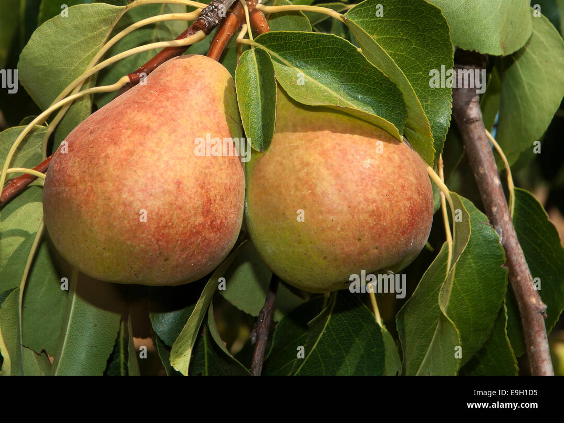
The physical width of the ripe pear located at (151, 179) comes out to seventy millimetres.
